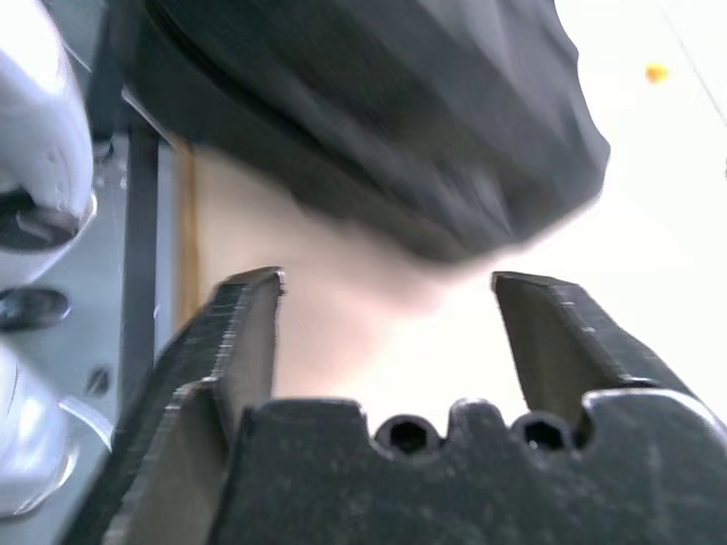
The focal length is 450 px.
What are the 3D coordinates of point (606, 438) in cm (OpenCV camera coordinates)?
(2.9, 2.0, 5.1)

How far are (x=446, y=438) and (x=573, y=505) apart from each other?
1.5cm

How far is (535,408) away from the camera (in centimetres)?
8.7

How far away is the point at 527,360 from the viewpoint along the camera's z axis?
0.09 metres

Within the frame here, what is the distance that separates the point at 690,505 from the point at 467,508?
0.072ft

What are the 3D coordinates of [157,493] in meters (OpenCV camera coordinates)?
(-0.027, 0.030, 0.059)

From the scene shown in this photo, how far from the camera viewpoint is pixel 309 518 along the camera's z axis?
43 mm

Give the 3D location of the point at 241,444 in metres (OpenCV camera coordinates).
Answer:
(-0.014, 0.021, 0.053)

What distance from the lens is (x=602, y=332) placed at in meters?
0.07

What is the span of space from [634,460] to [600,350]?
20 millimetres

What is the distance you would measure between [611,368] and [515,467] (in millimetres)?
24

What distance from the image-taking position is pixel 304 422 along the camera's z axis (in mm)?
54

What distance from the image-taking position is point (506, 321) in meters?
0.10

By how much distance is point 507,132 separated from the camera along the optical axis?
140 mm

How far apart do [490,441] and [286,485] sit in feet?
0.08

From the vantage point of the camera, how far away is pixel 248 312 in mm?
74

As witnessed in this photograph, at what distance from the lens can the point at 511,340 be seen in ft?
0.33

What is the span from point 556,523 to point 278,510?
0.03m
